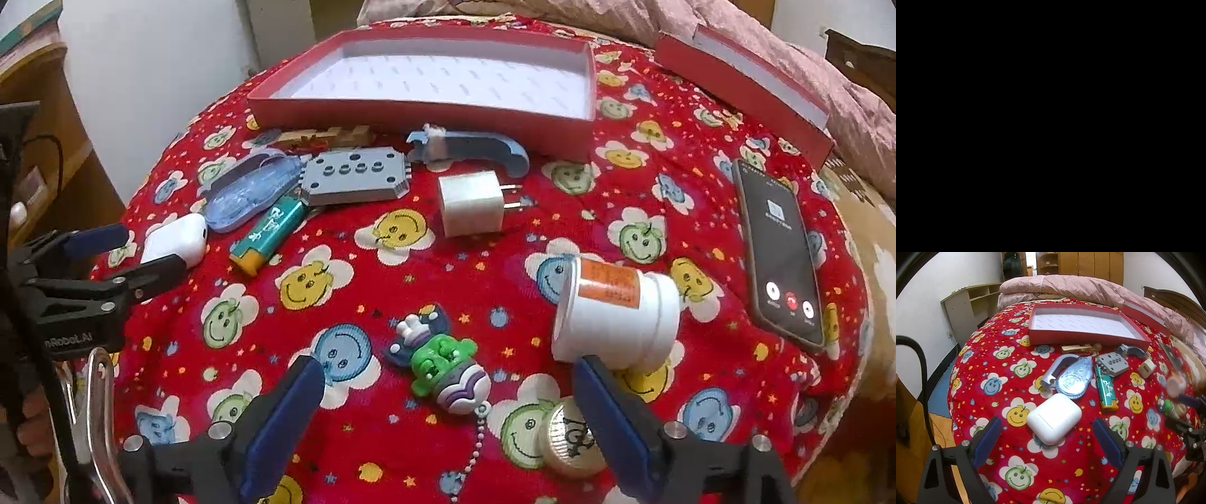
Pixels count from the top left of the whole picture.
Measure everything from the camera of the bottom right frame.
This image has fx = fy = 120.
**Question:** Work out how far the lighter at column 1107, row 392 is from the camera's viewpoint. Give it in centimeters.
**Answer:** 14.3 centimetres

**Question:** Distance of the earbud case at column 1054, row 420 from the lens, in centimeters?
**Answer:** 11.2 centimetres

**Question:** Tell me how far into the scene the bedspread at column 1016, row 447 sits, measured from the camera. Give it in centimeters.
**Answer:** 10.8 centimetres

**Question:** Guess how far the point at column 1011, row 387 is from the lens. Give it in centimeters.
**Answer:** 15.7 centimetres

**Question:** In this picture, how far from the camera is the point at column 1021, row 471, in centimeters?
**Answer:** 9.1 centimetres

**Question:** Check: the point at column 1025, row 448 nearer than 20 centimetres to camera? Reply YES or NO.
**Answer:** YES

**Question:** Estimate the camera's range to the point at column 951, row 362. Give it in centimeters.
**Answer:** 103.5 centimetres

